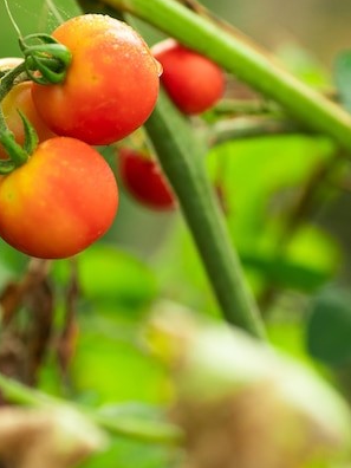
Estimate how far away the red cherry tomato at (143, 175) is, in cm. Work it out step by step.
Opposite edges: (125, 148), (161, 210)
True size: about 2.3 cm
Apparent size = sqrt((161 - 125)^2 + (210 - 148)^2) = 72 px
Focal length: about 2420 px
Distance from the camera = focal length * true size / apparent size = 2420 * 2.3 / 72 = 77.3 cm
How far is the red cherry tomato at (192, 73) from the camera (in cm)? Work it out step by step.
Opposite edges: (165, 40), (211, 108)
True size: about 2.4 cm
Apparent size = sqrt((211 - 165)^2 + (108 - 40)^2) = 82 px
Distance from the camera = focal length * true size / apparent size = 2420 * 2.4 / 82 = 70.8 cm
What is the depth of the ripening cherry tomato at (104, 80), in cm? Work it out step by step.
Opposite edges: (96, 14), (96, 146)
True size: about 3.3 cm
Apparent size = 146 - 14 = 132 px
Distance from the camera = focal length * true size / apparent size = 2420 * 3.3 / 132 = 60.5 cm
